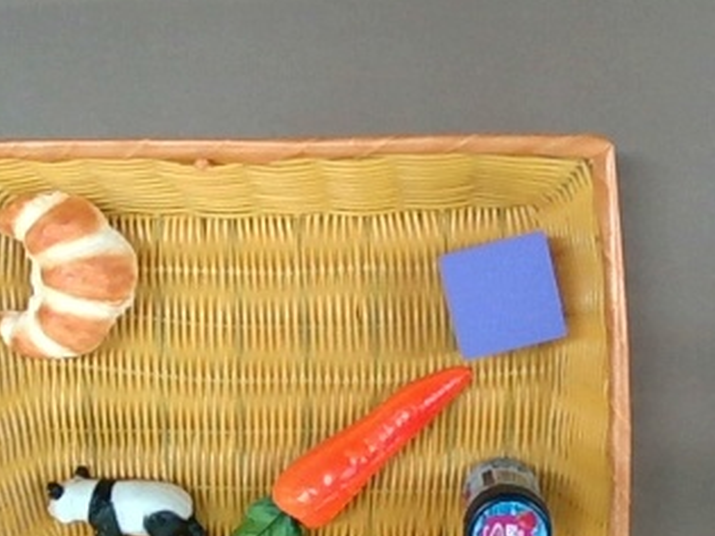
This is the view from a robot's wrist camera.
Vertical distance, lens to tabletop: 55.8 cm
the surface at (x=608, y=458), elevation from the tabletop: 6.4 cm
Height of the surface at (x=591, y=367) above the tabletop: 4.8 cm
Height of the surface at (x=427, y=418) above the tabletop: 2.7 cm
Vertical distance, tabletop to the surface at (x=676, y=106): 0.0 cm
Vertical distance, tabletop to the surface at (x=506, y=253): 6.7 cm
